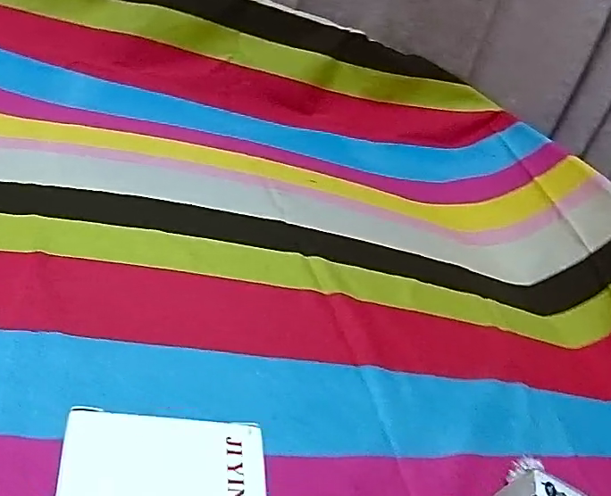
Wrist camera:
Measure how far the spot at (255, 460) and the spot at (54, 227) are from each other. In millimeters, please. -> 265 millimeters
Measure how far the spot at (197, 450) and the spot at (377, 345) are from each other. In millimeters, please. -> 263 millimeters
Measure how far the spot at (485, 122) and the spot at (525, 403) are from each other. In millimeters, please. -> 469 millimeters
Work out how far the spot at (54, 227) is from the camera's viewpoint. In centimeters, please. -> 31.5 centimeters
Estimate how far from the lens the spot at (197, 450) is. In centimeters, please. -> 9.8 centimeters
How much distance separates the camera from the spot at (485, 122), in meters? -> 0.741 meters
